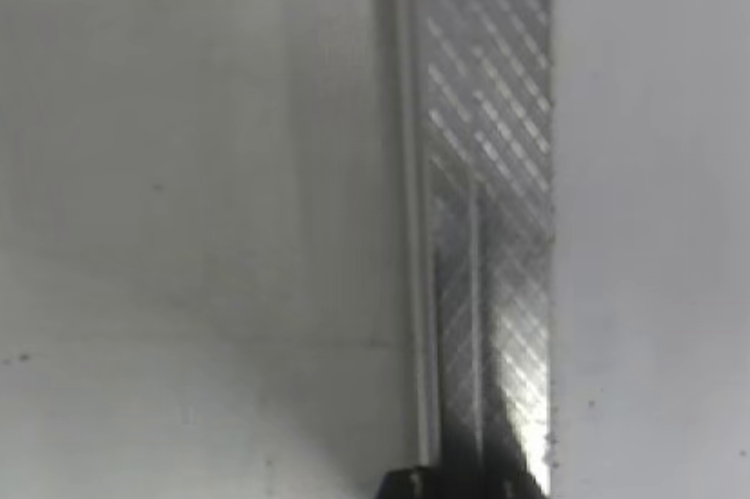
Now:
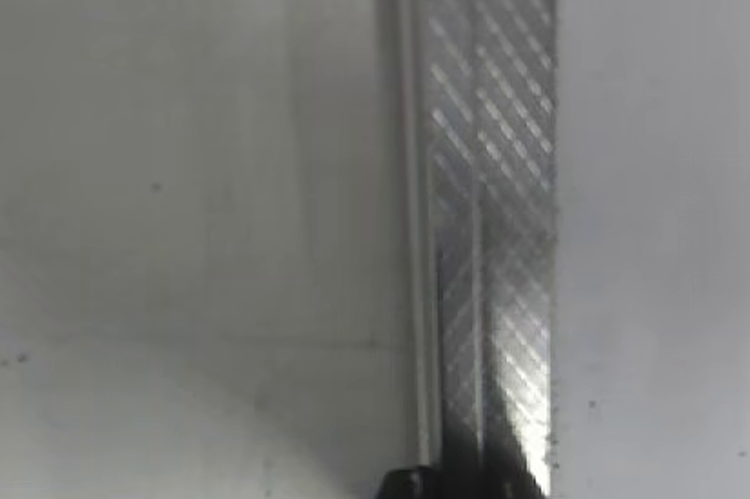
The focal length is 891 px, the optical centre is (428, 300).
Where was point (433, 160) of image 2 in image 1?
[430, 160]
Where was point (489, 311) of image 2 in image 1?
[487, 310]
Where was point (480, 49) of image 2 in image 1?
[477, 50]
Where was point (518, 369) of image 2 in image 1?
[517, 369]
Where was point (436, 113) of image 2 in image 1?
[434, 113]
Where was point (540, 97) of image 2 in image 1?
[537, 97]
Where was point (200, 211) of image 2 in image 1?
[200, 210]
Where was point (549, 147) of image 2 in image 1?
[546, 147]
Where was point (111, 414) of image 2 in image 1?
[112, 413]
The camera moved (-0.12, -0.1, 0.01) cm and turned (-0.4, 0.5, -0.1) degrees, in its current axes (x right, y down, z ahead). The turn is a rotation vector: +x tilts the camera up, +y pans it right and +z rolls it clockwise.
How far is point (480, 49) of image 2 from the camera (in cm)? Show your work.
In image 1: (477, 50)
Lens distortion: small
Without the rotation = (477, 50) rotated by (0.4, -0.5, 0.1) degrees = (470, 43)
Disparity in x = 470 - 480 = -10 px
Pixels from centre = 470 - 428 = 42 px
Depth = (focal length · move right - pixels from centre · move ahead) / disparity = (891 · (-0.12) - 42 · 0.01) / (-10) = (-106.92 - 0.42) / (-10) = -107.34 / (-10) = 10.7 cm
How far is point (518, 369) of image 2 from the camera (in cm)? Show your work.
In image 1: (517, 369)
Lens distortion: small
Without the rotation = (517, 369) rotated by (0.4, -0.5, 0.1) degrees = (509, 363)
Disparity in x = 509 - 518 = -9 px, too small to triangulate
Estimated depth ≈ 12.2 cm
